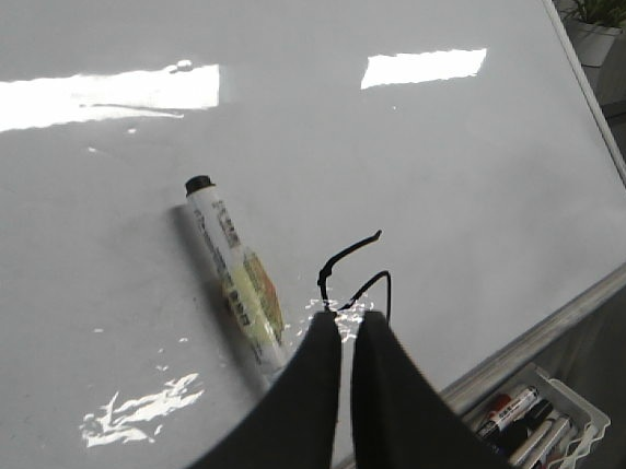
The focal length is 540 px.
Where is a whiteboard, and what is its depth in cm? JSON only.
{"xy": [354, 97], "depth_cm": 39.0}
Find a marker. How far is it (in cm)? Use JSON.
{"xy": [248, 290], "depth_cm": 27.0}
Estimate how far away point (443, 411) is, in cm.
7.7
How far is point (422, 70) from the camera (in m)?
0.448
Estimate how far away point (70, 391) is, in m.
0.234
